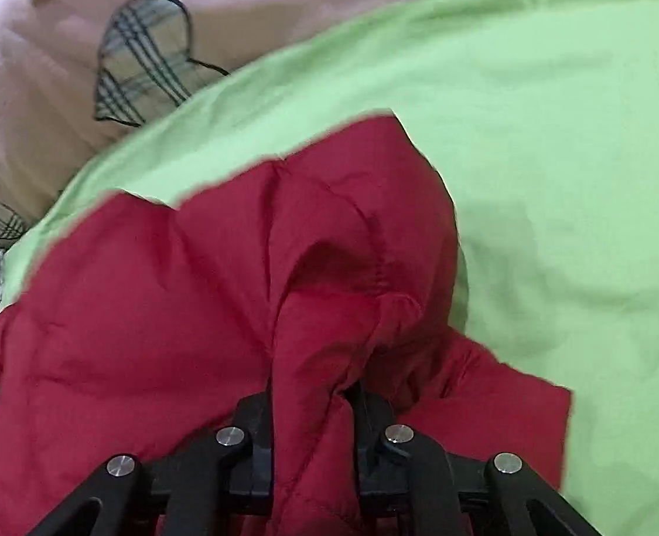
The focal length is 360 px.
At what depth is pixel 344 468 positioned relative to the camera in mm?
72

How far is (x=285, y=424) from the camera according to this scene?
7.9cm

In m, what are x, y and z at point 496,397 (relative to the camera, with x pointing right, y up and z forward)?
(0.063, -0.048, 0.118)

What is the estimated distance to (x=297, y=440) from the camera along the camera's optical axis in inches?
2.98

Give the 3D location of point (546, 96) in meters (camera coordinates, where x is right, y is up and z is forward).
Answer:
(0.153, 0.118, 0.195)

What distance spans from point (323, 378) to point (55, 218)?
0.526m

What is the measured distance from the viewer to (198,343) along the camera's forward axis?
11.8 centimetres

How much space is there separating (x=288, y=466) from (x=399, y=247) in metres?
0.071

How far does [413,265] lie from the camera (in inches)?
4.34

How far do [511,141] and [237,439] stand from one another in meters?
0.216

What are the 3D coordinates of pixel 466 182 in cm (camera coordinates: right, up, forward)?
(8.2, 5.0, 19.8)

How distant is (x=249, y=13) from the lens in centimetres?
28.9

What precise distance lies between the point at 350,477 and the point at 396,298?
2.14 inches

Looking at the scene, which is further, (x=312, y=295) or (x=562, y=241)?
(x=562, y=241)

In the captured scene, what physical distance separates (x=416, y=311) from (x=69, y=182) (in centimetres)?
53.5

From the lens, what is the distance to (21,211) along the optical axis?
0.438 m

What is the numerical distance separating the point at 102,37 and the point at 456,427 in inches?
17.92

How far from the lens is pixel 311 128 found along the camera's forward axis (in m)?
0.286

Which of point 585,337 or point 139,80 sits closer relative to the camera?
point 585,337

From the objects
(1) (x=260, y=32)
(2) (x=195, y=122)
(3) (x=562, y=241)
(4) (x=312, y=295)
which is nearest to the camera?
(4) (x=312, y=295)

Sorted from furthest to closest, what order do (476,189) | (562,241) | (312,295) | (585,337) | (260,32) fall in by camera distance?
1. (260,32)
2. (476,189)
3. (562,241)
4. (585,337)
5. (312,295)

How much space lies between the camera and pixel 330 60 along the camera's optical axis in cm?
31.1

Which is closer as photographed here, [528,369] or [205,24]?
[528,369]
